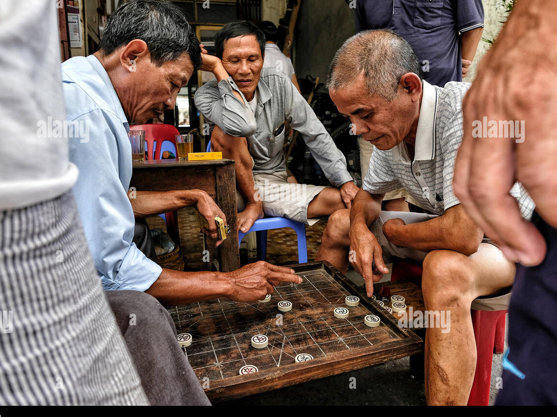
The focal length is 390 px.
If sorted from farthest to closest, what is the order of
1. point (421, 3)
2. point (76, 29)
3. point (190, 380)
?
point (76, 29)
point (421, 3)
point (190, 380)

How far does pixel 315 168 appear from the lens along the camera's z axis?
5608mm

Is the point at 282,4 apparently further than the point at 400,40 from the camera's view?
Yes

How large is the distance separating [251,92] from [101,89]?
1.83 metres

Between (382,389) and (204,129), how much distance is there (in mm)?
2618

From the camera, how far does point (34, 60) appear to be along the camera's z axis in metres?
0.49

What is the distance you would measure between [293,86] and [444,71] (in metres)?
1.23

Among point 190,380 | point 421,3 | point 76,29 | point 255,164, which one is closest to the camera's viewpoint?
point 190,380

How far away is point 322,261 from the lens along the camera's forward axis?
218 cm

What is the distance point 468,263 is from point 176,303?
1203 mm

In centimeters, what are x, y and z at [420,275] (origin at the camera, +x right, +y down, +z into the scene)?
(78, 37, 213)

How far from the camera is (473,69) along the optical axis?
361 centimetres

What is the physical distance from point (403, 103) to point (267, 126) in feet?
5.45

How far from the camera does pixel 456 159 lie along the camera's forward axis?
0.58 m

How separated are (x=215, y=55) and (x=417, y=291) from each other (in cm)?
250

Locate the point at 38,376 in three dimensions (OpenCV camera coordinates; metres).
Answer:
(-0.28, 0.20, 0.46)

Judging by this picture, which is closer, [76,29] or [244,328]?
[244,328]

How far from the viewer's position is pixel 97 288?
577 millimetres

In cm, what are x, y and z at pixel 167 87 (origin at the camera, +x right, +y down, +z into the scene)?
(-49, -54, 173)

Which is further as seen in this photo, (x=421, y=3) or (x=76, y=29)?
(x=76, y=29)

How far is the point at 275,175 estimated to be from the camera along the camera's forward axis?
3464 millimetres

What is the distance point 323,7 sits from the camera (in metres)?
7.40

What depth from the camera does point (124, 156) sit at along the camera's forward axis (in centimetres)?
149
